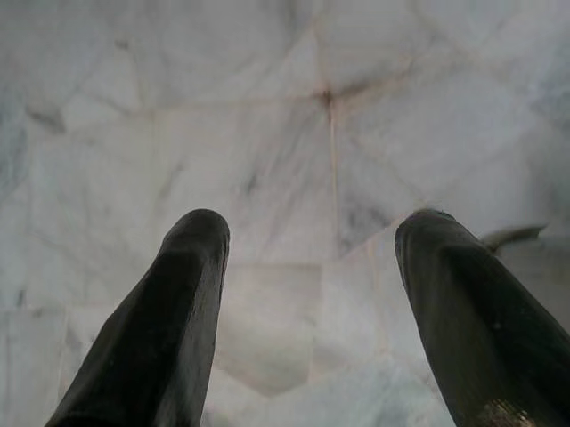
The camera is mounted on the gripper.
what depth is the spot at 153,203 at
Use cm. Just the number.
75.3
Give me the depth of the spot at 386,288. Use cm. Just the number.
61.8
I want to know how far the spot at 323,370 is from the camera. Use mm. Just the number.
639
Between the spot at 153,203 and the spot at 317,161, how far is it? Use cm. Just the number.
36.0
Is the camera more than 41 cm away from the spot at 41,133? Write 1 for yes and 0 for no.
1
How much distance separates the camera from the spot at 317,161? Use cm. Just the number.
64.9
